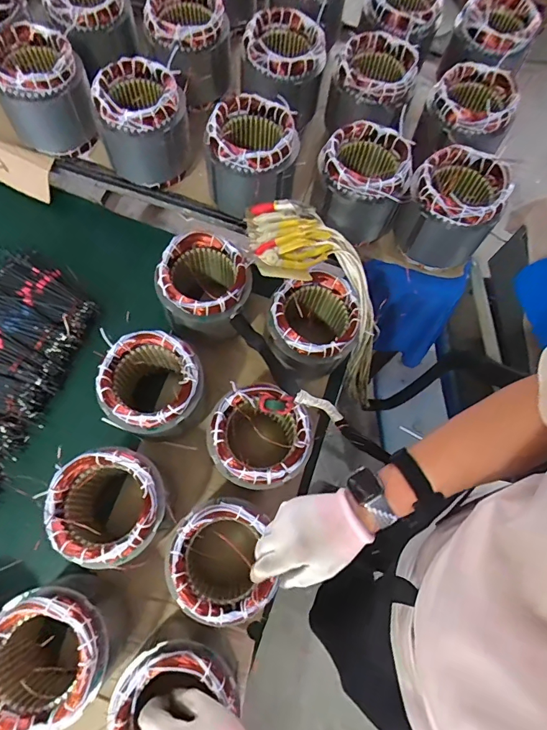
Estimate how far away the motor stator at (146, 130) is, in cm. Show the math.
Opposite edges: (138, 56), (139, 186)
True size ~ 23.0 cm
Apparent size = sqrt((139 - 138)**2 + (186 - 56)**2) = 130 px
Focal length ~ 420 px
Distance = focal length * true size / apparent size = 420 * 23.0 / 130 = 74.3 cm
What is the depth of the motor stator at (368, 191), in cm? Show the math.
Opposite edges: (359, 120), (359, 246)
True size ~ 21.4 cm
Apparent size = 246 - 120 = 126 px
Distance = focal length * true size / apparent size = 420 * 21.4 / 126 = 71.3 cm
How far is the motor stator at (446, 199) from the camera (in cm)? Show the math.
Opposite edges: (477, 150), (423, 266)
True size ~ 21.7 cm
Apparent size = sqrt((477 - 423)**2 + (266 - 150)**2) = 128 px
Distance = focal length * true size / apparent size = 420 * 21.7 / 128 = 71.2 cm
